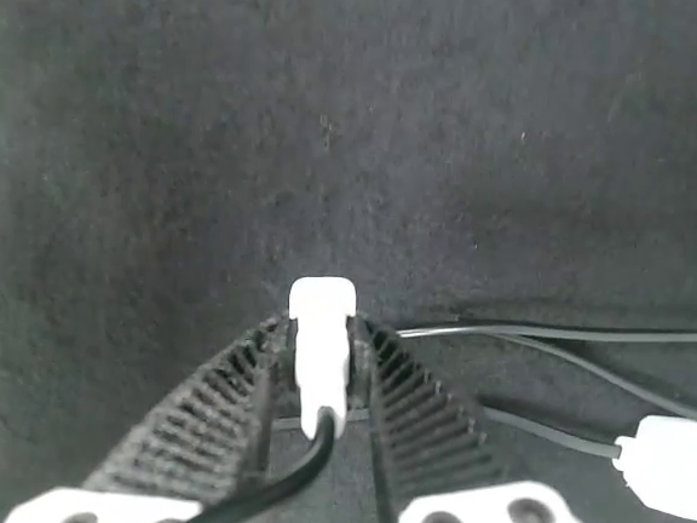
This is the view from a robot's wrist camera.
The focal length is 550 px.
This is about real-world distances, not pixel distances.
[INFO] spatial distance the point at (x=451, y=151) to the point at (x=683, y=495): 145 millimeters
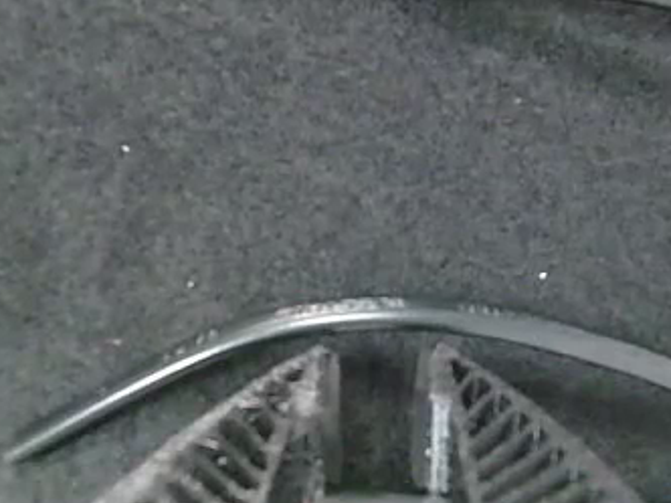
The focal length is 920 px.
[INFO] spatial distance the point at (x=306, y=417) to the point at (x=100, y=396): 31 millimeters
